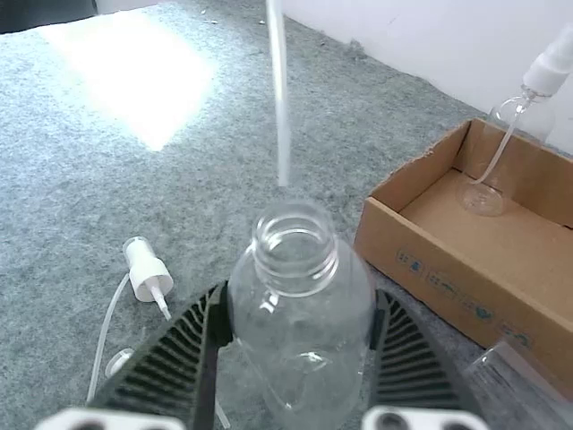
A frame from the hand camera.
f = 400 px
Judging by depth only, is the point at 292,77 nearer to the viewer than the point at 132,159? -> No.
What is the true 3D distance from the point at 132,31 to the point at 132,159, in mm? No need to be exact. Leave out the unit. -> 221
Not the pixel distance, the real one: how far is the point at 235,210 from the point at 336,188, in mm? No need to be exact. Leave out the unit. -> 82
Which is the closer of the two, the point at 132,31 or the point at 128,396? -> point at 128,396
Say the depth of the point at 336,188. [mm] No need to be exact. Leave out the unit. -> 318
Is it the point at 235,210 or the point at 73,49 that's closer to the camera? -> point at 235,210
